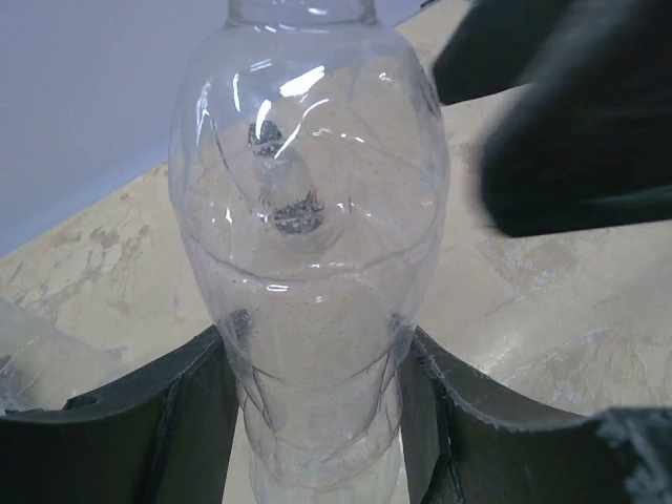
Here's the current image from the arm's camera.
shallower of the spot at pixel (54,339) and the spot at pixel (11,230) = the spot at pixel (54,339)
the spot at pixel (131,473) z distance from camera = 0.064 m
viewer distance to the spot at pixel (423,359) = 0.101 m
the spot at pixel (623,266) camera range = 0.389 m
